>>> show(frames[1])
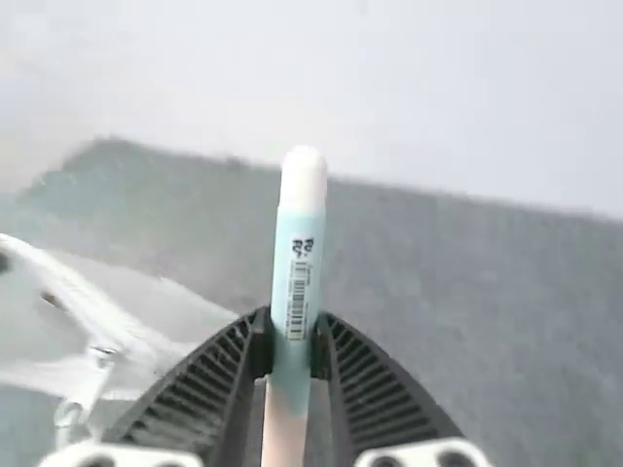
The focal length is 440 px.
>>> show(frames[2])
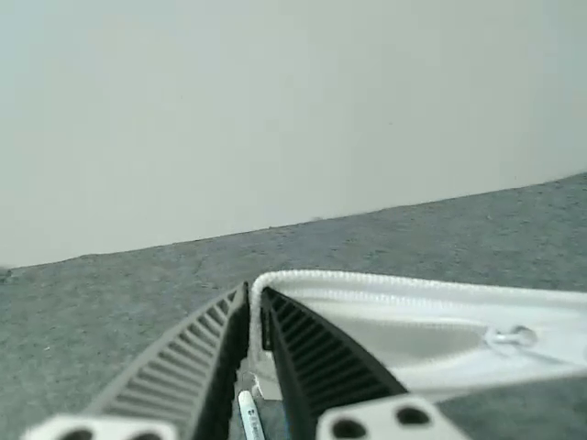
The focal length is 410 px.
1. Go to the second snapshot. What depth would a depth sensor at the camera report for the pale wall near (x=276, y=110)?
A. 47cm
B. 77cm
A
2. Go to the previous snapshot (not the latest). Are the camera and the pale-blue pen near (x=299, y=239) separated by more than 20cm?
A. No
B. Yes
A
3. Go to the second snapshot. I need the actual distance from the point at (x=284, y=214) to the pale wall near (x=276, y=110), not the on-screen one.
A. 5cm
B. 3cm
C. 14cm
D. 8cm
C
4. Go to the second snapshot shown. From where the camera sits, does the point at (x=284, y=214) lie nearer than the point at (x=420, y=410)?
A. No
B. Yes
A
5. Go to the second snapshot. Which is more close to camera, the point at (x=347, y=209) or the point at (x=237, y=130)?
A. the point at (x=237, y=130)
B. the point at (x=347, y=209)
A
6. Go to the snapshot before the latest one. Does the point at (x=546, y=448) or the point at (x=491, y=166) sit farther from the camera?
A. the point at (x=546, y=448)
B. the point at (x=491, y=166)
B
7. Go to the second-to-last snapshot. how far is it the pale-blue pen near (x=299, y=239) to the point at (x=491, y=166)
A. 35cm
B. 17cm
A
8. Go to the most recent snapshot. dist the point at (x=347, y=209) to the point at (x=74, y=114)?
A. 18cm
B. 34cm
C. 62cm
B
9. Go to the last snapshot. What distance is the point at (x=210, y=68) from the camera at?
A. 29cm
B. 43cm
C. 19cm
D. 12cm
B
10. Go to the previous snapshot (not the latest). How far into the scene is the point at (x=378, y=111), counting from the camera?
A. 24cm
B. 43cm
B
